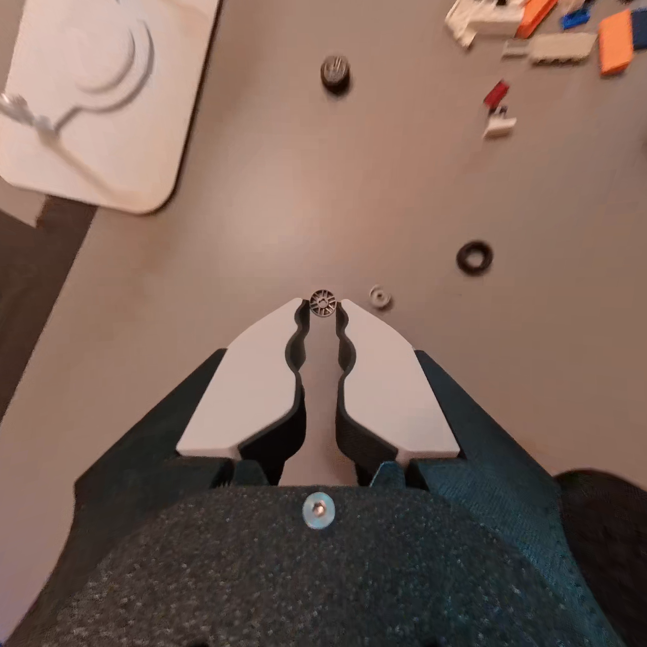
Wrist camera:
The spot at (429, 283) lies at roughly 0.192 meters from the camera.
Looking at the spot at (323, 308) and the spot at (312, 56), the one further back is the spot at (312, 56).
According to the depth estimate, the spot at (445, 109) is 0.191 meters from the camera.
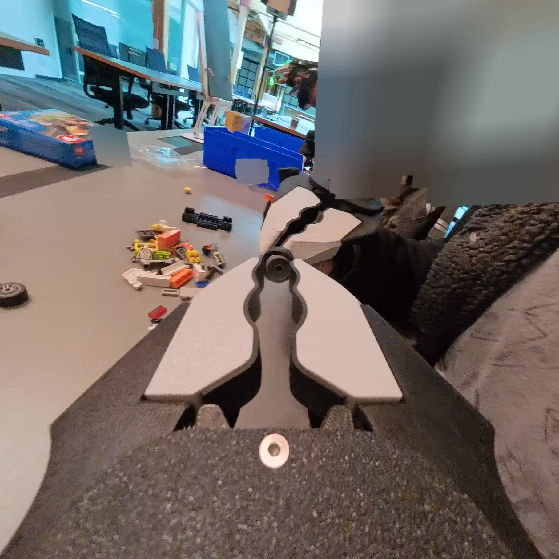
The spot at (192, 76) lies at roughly 4.784 meters from the camera.
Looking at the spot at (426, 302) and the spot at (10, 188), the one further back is the spot at (10, 188).
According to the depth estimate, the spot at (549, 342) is 0.173 meters from the camera.
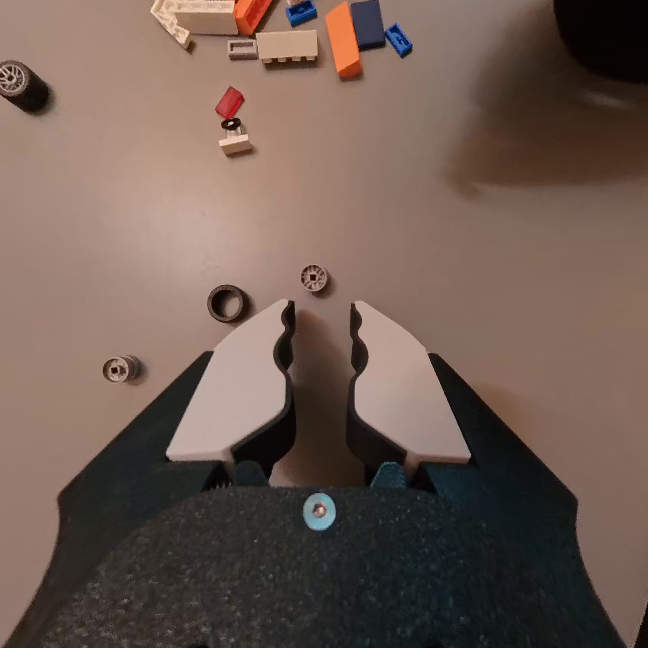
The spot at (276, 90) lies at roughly 0.155 meters from the camera.
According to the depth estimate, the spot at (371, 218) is 0.156 meters from the camera.
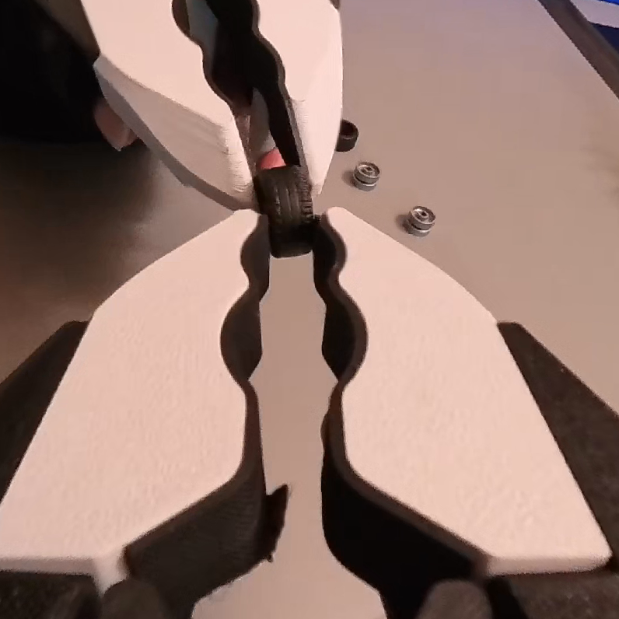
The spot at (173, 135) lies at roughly 0.145 meters from the camera.
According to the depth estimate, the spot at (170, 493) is 0.071 meters from the camera.
